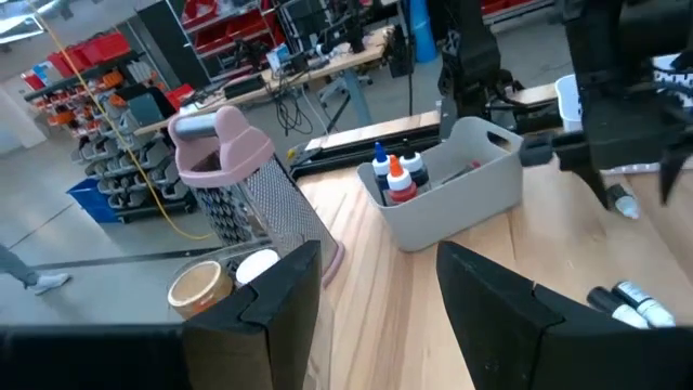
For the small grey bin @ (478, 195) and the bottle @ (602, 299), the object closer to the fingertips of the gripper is the bottle.
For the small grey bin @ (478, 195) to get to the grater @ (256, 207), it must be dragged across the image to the left.
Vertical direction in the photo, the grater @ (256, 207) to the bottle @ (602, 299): down.
